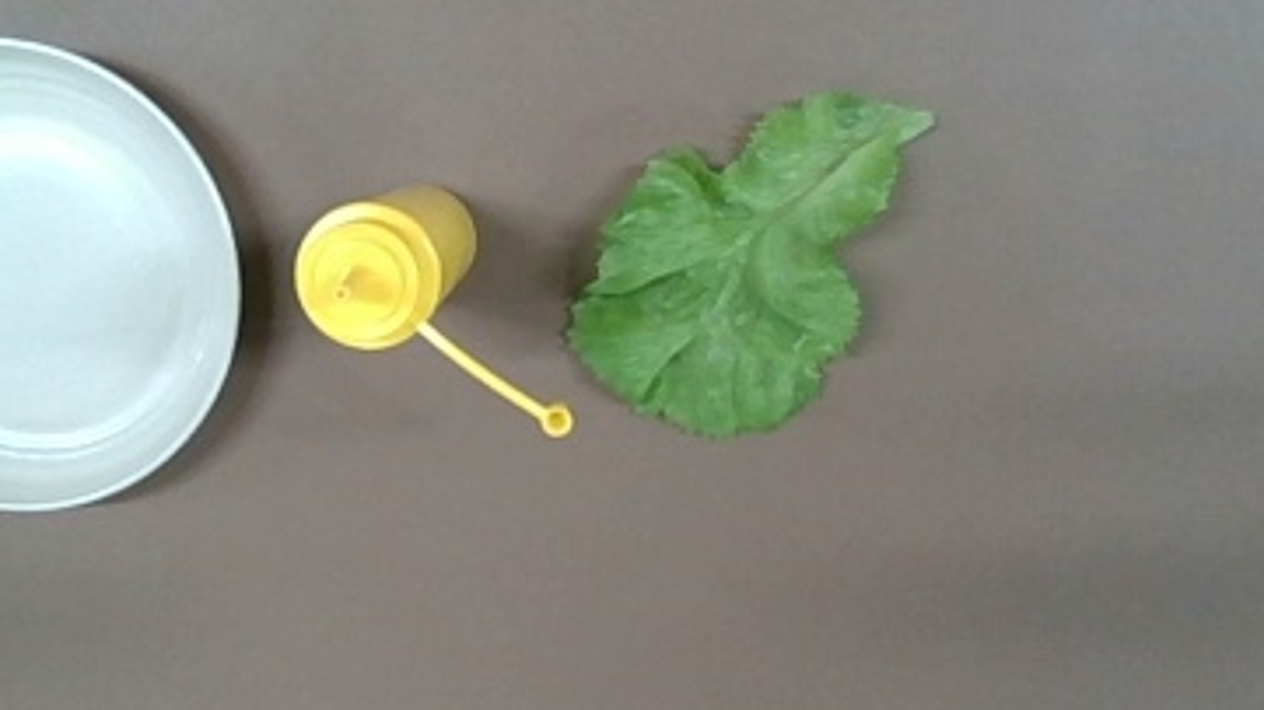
- Tell me if the leaf would slide into a 0.06 meters opening without touching the sides. Return a boolean.
- False
- how long the leaf in real life
- 0.146 meters.
- In this picture, how far from the camera is the yellow bottle?
- 0.433 meters.
- Estimate the camera's range to the leaf.
- 0.578 meters.
